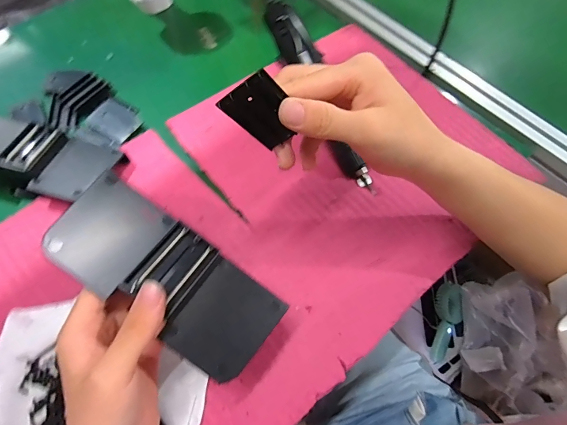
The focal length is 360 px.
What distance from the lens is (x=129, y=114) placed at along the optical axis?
0.417 meters

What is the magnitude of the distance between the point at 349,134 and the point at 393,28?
0.391 metres

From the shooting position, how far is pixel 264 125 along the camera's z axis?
8.86 inches

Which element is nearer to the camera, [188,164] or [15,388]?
[15,388]

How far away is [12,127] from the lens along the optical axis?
0.377 m

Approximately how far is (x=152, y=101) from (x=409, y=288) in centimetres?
36.3

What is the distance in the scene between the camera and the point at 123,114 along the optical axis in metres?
0.415

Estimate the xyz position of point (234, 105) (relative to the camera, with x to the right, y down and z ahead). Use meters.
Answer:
(-0.030, -0.064, 0.212)

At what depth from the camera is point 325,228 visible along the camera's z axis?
0.360m

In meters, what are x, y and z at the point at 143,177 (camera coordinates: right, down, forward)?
(-0.149, -0.037, 0.378)

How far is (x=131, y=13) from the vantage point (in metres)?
0.497

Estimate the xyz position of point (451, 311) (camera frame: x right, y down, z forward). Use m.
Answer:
(0.427, 0.251, 0.903)

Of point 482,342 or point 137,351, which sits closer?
point 137,351

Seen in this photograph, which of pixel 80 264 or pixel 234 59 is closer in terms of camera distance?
pixel 80 264

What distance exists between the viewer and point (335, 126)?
0.696 feet

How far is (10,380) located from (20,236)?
0.432 ft

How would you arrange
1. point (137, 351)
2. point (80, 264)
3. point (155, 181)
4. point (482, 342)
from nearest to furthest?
point (137, 351) → point (80, 264) → point (155, 181) → point (482, 342)

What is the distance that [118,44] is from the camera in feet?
1.574

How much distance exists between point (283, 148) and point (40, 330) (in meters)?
0.254

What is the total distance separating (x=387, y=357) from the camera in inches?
20.08

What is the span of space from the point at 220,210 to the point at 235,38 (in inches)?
10.42

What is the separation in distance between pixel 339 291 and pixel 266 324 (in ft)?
0.318

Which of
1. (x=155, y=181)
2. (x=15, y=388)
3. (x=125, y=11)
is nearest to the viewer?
(x=15, y=388)
